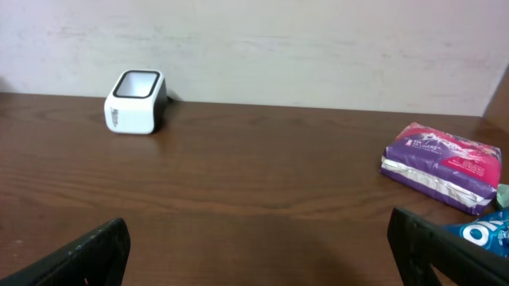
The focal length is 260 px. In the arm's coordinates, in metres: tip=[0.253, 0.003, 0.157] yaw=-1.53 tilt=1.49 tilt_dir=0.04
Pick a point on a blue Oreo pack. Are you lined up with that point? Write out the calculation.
Blue Oreo pack: at (479, 233)
Where the gripper would land, going straight down: below the image
Gap right in the image ≈ 0.243 m
Gap up in the image ≈ 0.125 m
Image right, in the arm's axes = (cos(yaw), sin(yaw)) = (cos(-1.53), sin(-1.53)) = (0.041, -0.999)
Image up, in the arm's axes = (-sin(yaw), cos(yaw)) = (0.999, 0.041)
Move = gap right * image right + gap up * image up = 0.243 * (0.041, -0.999) + 0.125 * (0.999, 0.041) = (0.135, -0.238) m
Goal = tip + move = (0.253, 0.003) + (0.135, -0.238) = (0.388, -0.235) m
Length of the move = sqrt(0.135^2 + (-0.238)^2) = 0.274 m
Lined up (within 0.02 m)? 0.274 >= 0.02, so no
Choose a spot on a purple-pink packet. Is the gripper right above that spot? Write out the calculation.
Purple-pink packet: at (440, 166)
Where the gripper would land, going straight down: below the image
Gap right in the image ≈ 0.252 m
Gap up in the image ≈ 0.219 m
Image right, in the arm's axes = (cos(yaw), sin(yaw)) = (cos(-1.53), sin(-1.53)) = (0.041, -0.999)
Image up, in the arm's axes = (-sin(yaw), cos(yaw)) = (0.999, 0.041)
Move = gap right * image right + gap up * image up = 0.252 * (0.041, -0.999) + 0.219 * (0.999, 0.041) = (0.229, -0.243) m
Goal = tip + move = (0.253, 0.003) + (0.229, -0.243) = (0.482, -0.240) m
Length of the move = sqrt(0.229^2 + (-0.243)^2) = 0.334 m
Lined up (within 0.02 m)? 0.334 >= 0.02, so no
